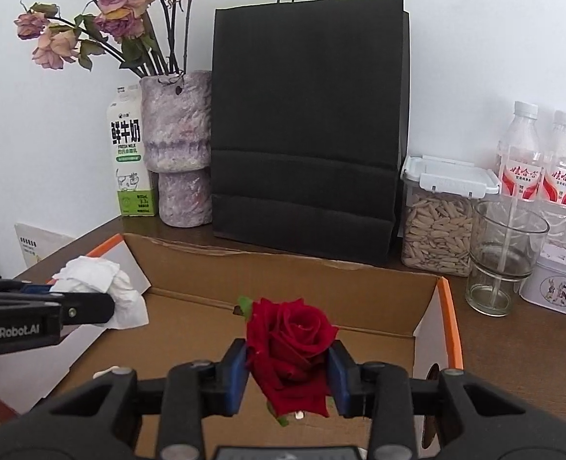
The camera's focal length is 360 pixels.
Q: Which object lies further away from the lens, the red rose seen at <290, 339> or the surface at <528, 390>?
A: surface at <528, 390>
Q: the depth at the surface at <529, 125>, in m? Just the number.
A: 0.368
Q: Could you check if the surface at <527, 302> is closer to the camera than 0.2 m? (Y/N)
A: N
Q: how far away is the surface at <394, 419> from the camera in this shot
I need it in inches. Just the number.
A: 2.5
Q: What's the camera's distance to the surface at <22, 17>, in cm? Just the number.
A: 41.0
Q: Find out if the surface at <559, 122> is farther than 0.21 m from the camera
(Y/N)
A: Y
